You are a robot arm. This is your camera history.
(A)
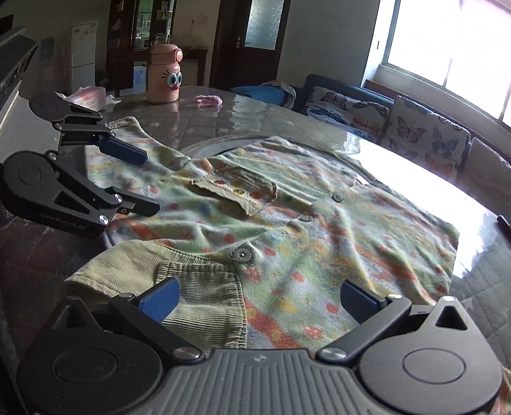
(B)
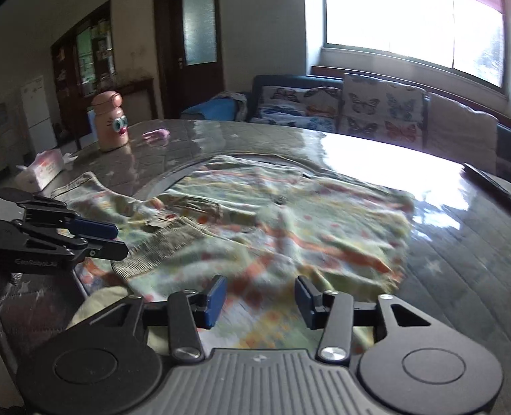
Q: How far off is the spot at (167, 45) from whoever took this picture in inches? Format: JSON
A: {"estimate_in": 87.9}
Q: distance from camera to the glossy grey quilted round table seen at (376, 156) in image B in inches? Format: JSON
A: {"estimate_in": 17.8}
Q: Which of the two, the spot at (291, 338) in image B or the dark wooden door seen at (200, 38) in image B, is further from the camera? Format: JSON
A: {"estimate": "dark wooden door seen at (200, 38) in image B"}
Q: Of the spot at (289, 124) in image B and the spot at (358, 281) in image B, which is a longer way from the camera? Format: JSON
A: {"estimate": "spot at (289, 124) in image B"}
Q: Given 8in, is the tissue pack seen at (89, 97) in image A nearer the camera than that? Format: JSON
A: {"estimate": false}
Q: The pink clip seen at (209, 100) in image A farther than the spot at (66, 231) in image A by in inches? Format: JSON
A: {"estimate_in": 17.0}
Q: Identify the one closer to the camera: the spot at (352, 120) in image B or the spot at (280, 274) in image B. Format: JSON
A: {"estimate": "spot at (280, 274) in image B"}
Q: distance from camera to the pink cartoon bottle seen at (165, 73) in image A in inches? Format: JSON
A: {"estimate_in": 19.8}
